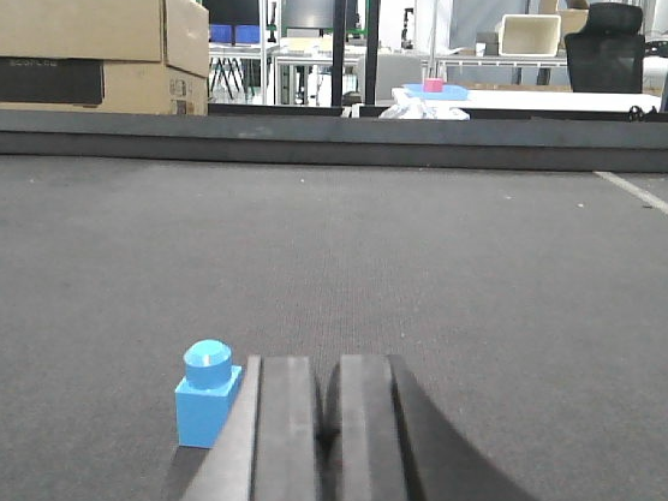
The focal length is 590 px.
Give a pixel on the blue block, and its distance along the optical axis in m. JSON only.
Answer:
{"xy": [207, 394], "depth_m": 0.332}

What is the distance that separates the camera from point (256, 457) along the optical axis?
86mm

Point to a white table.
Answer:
(517, 97)

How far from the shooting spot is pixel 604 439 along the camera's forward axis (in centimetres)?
36.1

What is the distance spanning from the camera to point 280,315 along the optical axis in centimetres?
50.1

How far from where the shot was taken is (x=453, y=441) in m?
0.089

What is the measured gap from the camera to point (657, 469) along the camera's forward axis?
33.8 cm

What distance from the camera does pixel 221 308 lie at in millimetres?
514

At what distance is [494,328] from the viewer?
48.6cm

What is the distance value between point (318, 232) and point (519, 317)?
27.0 cm

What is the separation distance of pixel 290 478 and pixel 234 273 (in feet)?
1.671

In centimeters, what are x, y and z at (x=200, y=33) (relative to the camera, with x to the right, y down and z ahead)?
(-26.0, -42.3, 115.2)

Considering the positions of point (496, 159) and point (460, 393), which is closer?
point (460, 393)

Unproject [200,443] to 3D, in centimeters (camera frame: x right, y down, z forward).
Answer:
(-7.7, 11.1, 34.5)

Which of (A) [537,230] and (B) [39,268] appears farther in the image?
(A) [537,230]

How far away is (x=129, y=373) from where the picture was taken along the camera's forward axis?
16.46 inches

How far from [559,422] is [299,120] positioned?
2.397 ft

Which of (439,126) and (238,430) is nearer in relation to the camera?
(238,430)

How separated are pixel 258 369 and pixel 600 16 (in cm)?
311.5
